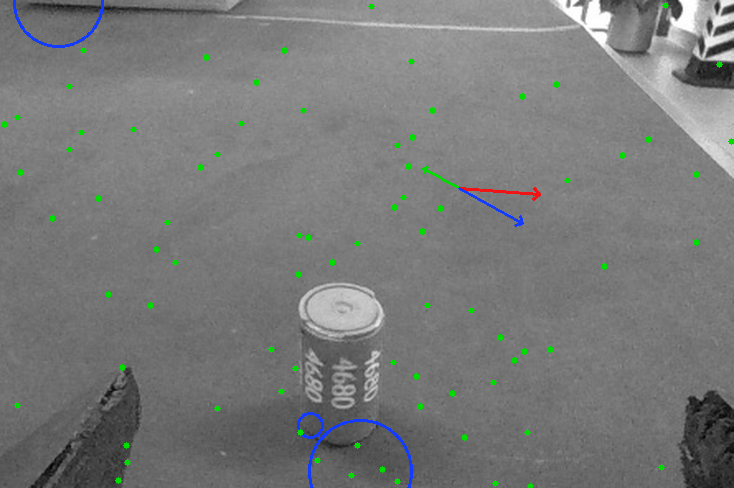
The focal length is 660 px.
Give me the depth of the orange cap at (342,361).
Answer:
approximately 33.6 cm
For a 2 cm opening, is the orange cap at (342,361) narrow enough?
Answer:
no
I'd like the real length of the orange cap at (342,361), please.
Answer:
approximately 9.1 cm
